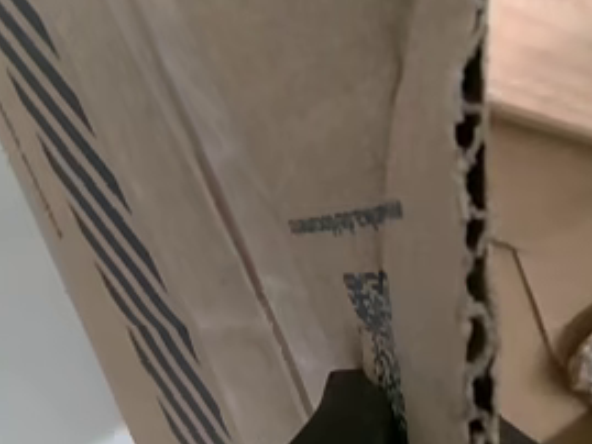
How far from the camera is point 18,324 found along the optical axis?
0.293m

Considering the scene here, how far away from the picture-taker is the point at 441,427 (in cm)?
7.1

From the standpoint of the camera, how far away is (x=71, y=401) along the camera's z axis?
290 millimetres

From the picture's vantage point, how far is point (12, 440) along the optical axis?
0.279 metres
